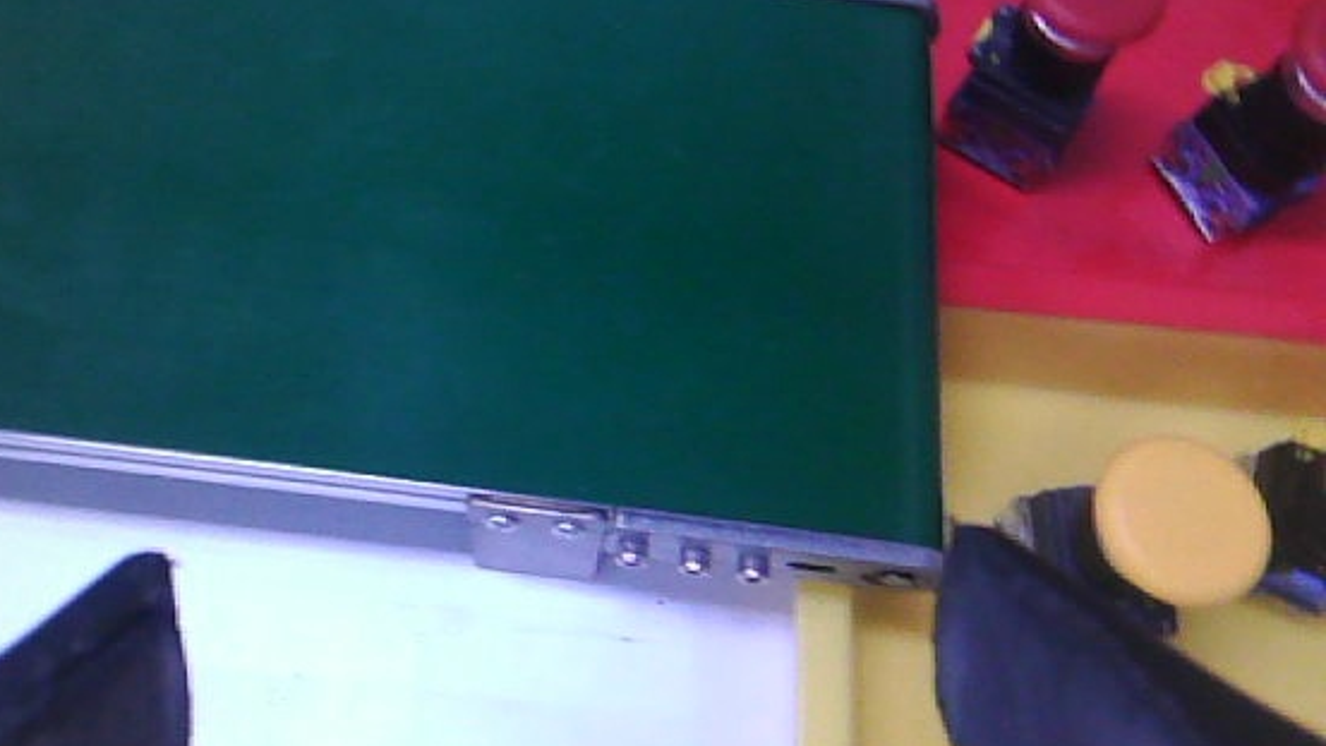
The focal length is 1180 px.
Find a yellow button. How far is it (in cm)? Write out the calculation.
Pixel: (1185, 528)
Endpoints: (1097, 522), (1269, 522)
Apparent size = 1269 − 1097 = 172 px
Actual size ≈ 3.8 cm
Depth = focal length × actual size ÷ apparent size = 1180 × 3.8 ÷ 172 = 26.1 cm
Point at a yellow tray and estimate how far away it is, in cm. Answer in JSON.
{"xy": [1046, 396], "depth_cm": 35.5}
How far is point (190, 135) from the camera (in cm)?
30.5
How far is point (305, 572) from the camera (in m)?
0.33
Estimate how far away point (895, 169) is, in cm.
30.8
